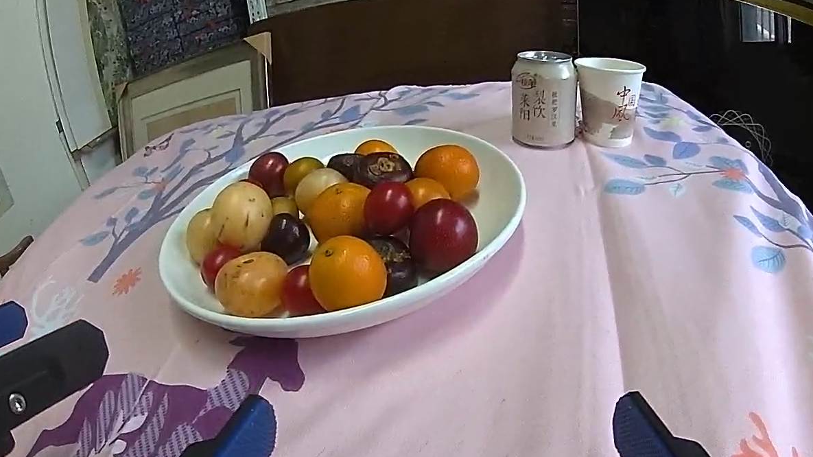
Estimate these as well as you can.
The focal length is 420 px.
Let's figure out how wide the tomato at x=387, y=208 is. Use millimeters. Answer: My estimate is 29 millimeters.
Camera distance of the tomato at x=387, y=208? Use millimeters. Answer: 231 millimeters from the camera.
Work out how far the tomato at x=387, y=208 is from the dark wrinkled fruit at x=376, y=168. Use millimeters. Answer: About 62 millimeters apart.
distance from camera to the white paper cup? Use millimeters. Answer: Estimated at 346 millimeters.
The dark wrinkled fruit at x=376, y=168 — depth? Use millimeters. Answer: About 278 millimeters from the camera.
